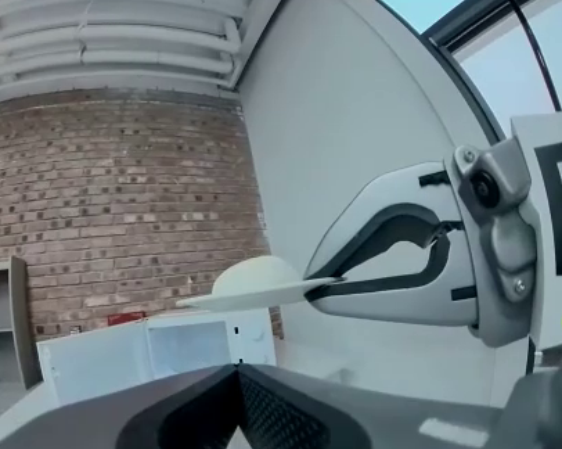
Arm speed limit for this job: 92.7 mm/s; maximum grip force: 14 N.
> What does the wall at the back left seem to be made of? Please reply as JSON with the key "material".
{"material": "brick"}
> What's the as-the-crow-flies distance from the point at (54,244) to the point at (389,293) (millimeters)?
~1206 mm
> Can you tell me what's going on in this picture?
A robot gripper holds a pale, domed object with a flat rim in a room with a brick wall, white pipes along the ceiling and a white boxy appliance below.
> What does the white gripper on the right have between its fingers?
A pale domed object's flat rim
> how much further back is the point at (237,333) compared to the point at (389,293)
[millimeters]
~432 mm
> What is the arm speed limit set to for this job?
The arm speed limit is 92.7 mm/s.
> Straight-line distance, the microwave seen at (166,351) to the point at (133,93) (millimeters)?
~1600 mm
